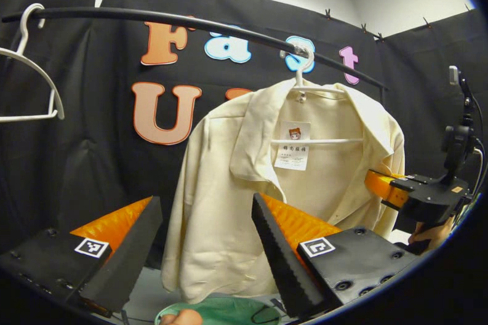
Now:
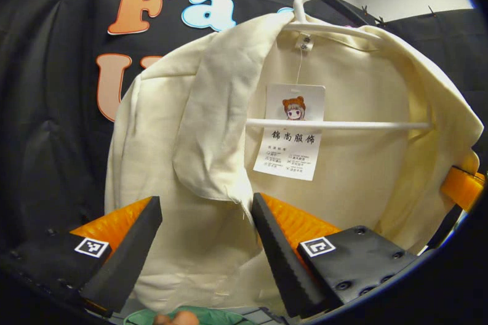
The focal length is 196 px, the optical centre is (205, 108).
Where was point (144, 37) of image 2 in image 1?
[173, 67]
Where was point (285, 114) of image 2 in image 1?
[290, 137]
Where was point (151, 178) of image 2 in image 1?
[215, 177]
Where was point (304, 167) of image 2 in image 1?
[300, 163]
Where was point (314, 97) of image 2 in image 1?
[305, 128]
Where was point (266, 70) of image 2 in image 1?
[280, 113]
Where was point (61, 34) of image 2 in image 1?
[95, 61]
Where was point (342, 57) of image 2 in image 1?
[322, 105]
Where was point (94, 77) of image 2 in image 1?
[129, 103]
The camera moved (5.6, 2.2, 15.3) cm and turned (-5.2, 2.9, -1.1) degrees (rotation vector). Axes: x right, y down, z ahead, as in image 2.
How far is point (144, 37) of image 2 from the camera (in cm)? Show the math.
In image 1: (173, 67)
Lens distortion: too large to triangulate
Depth ~ 70.2 cm
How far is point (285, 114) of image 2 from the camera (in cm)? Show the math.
In image 1: (290, 137)
Lens distortion: too large to triangulate
Depth ~ 15.3 cm
